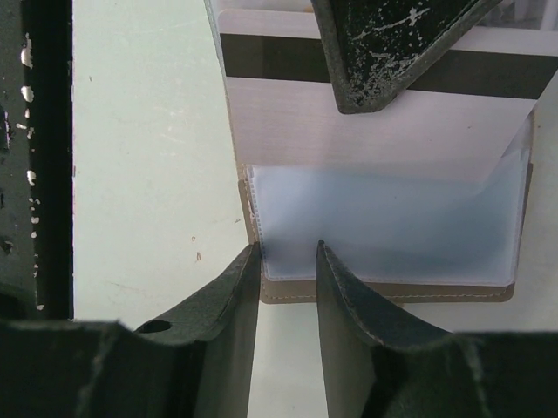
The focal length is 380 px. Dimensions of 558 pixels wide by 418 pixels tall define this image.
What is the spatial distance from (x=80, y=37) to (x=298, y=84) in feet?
0.268

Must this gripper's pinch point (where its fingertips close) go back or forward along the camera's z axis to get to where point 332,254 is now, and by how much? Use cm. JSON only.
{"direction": "back", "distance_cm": 2.0}

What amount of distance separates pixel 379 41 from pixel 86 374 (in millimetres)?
84

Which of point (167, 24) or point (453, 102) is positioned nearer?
point (453, 102)

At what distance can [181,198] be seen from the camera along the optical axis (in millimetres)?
152

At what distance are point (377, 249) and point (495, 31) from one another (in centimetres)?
8.1

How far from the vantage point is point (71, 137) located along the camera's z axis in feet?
0.479

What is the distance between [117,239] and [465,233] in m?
0.139

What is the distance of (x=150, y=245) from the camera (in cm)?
16.2

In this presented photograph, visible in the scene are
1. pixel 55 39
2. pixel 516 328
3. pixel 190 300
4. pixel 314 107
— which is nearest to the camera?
pixel 190 300

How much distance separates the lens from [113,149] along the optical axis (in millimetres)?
146

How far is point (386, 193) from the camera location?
0.132 m

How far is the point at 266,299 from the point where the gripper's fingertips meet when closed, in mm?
30

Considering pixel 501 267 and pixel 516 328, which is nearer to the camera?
pixel 501 267

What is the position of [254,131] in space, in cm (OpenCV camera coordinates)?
(-0.8, -2.5, 12.1)

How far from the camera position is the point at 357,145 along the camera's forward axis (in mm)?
121

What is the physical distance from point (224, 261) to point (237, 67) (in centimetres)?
8.6

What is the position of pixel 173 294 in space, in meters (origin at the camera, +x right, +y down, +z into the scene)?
(-0.048, 0.039, 0.172)

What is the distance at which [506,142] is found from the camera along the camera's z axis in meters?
0.110

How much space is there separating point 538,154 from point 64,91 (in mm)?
174

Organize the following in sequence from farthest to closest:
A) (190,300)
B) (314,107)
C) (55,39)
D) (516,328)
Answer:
(516,328) > (55,39) > (314,107) > (190,300)

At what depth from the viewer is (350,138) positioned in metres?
0.119

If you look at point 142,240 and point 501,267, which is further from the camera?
point 142,240

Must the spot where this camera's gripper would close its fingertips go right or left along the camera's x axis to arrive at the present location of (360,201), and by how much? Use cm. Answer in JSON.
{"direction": "right", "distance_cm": 2.6}

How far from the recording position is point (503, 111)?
0.335 ft

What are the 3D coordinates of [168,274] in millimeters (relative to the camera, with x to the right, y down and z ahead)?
(-49, 29, 168)

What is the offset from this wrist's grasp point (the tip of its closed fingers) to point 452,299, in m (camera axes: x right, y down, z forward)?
(0.069, 0.021, 0.005)
